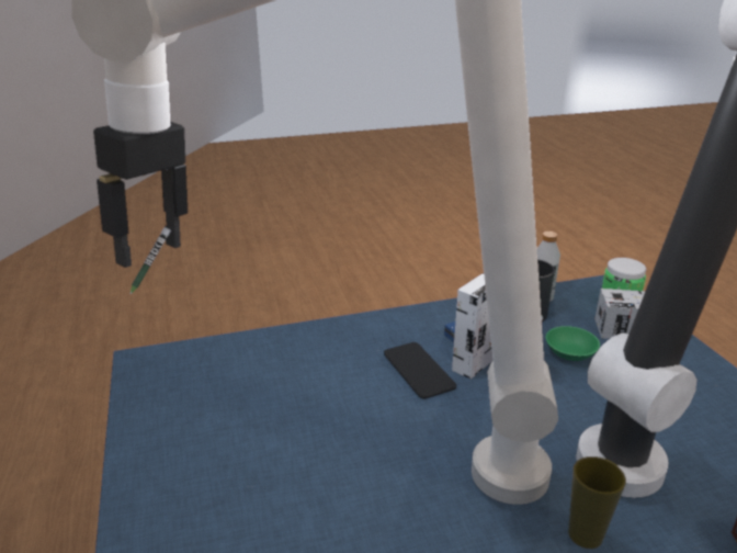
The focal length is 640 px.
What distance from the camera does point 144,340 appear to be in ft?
8.790

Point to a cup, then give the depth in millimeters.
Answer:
(591, 503), 808 millimeters

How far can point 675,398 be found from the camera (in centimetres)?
86.7

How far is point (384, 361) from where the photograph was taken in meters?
1.227

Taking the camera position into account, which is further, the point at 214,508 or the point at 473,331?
the point at 473,331

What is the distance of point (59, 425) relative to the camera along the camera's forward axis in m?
2.225

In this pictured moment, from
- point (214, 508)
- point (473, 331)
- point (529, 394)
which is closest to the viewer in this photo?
point (529, 394)

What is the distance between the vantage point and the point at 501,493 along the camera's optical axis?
0.913 m

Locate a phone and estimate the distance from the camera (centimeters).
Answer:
(419,370), 118.8 centimeters

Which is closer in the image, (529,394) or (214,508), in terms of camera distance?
(529,394)

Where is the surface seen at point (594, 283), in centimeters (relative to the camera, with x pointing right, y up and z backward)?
(52.7, -1.7, -149.5)

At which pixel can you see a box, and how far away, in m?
(472, 330), 1.131 m

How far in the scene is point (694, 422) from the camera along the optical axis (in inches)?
42.22

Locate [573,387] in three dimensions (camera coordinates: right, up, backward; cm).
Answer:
(36.8, -20.0, -115.5)

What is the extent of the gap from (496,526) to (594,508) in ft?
0.472

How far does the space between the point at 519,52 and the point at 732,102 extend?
0.281 metres

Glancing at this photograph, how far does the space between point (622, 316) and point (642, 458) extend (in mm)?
398

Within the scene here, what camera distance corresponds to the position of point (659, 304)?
83.6 centimetres

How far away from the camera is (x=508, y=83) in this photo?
0.671 metres

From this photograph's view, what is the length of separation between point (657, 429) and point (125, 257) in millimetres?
742
